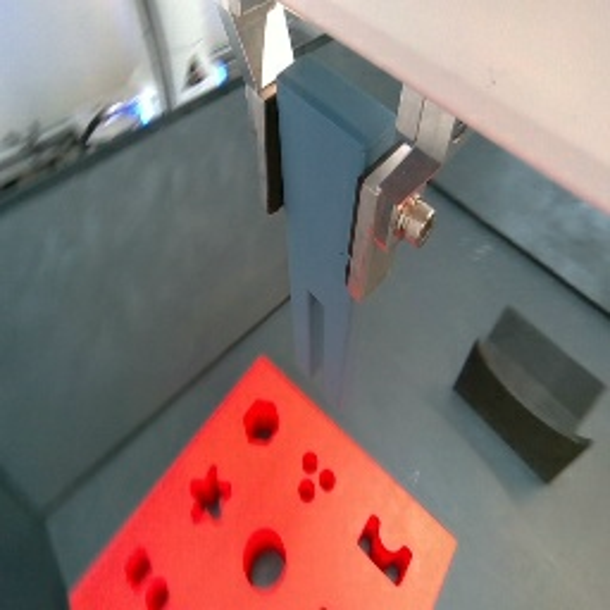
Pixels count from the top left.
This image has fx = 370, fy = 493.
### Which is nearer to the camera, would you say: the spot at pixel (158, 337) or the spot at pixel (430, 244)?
the spot at pixel (158, 337)

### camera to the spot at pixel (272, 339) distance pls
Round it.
48 cm

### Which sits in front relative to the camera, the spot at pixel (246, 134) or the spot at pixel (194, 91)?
the spot at pixel (246, 134)

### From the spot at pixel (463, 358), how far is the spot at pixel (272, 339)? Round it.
24 cm

